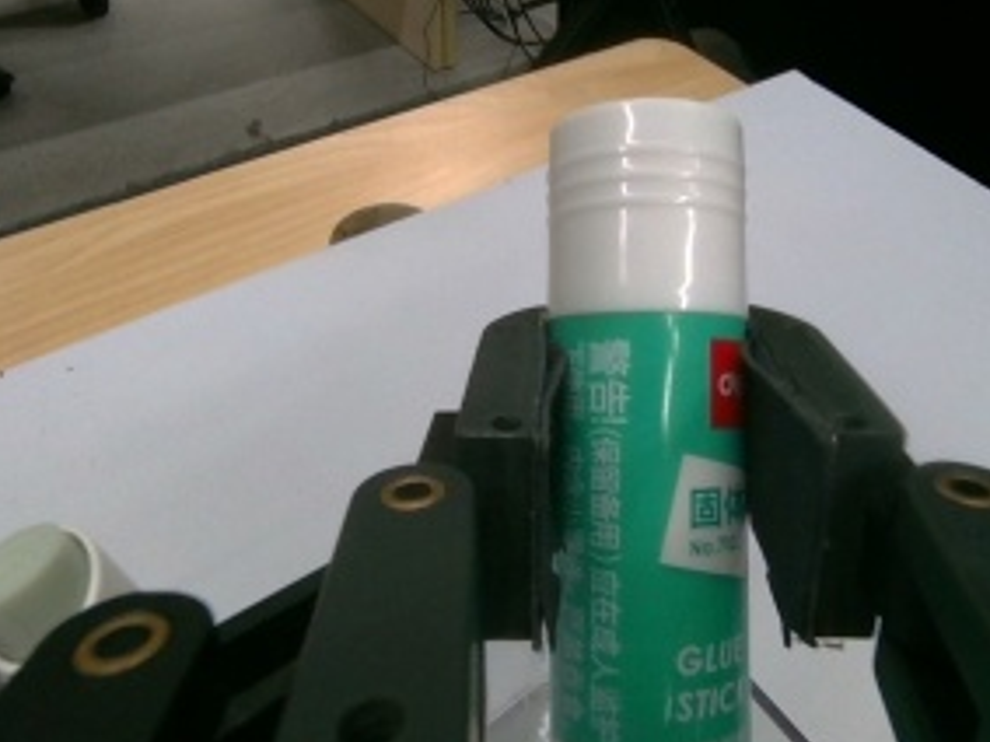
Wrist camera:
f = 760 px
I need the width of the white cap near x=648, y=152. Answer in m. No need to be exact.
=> About 0.02 m, judging by the image.
